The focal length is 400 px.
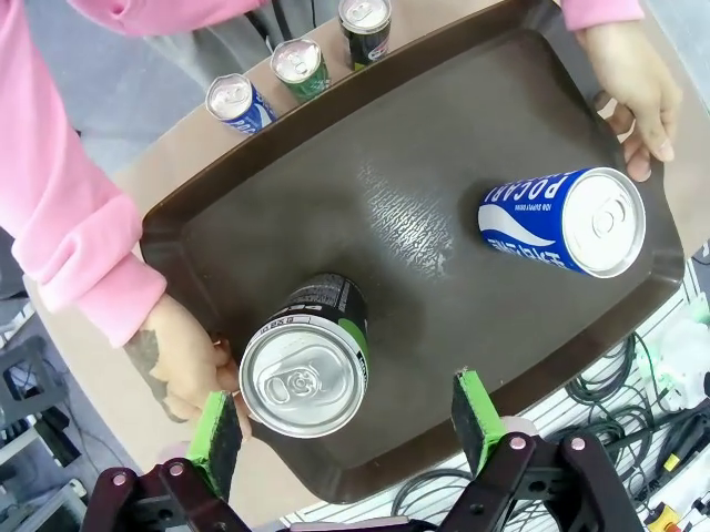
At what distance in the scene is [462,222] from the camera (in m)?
0.332

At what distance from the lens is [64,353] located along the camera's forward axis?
55.5 cm

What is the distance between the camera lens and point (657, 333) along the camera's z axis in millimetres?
662

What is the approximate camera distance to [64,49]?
1.304 meters

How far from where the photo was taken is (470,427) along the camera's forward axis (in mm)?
119

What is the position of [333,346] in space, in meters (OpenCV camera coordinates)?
(-0.011, 0.038, 0.203)

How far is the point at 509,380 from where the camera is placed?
350mm

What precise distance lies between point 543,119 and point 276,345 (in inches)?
11.57

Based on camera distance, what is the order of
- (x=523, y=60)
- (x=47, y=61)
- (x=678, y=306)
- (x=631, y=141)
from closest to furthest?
(x=631, y=141), (x=523, y=60), (x=678, y=306), (x=47, y=61)

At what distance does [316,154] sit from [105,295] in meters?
0.201

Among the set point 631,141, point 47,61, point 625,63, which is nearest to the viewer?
point 625,63

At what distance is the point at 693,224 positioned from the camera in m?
0.501

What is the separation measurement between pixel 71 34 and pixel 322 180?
1908 mm

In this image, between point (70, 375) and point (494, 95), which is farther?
point (70, 375)

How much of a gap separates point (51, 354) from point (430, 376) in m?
1.965

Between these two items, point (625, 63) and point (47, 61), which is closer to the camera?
point (625, 63)

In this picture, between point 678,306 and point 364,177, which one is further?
point 678,306

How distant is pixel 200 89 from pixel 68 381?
1.480m

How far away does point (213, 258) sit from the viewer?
1.124 ft

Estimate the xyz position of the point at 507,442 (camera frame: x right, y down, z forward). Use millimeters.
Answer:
(42, 48, 99)

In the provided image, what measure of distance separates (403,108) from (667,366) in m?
0.754

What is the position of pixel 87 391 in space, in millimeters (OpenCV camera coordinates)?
(-460, 208, 565)

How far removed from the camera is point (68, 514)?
58.93 inches
